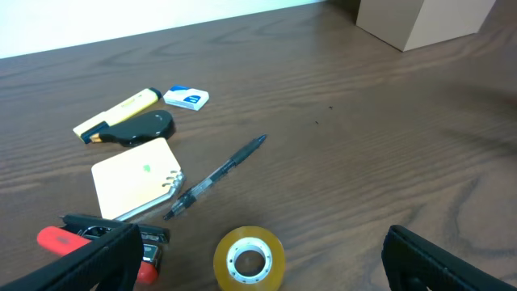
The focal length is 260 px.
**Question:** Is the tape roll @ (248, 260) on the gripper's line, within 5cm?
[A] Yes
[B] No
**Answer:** [B] No

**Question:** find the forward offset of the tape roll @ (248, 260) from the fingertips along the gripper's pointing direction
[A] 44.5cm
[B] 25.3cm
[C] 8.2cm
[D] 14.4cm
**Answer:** [C] 8.2cm

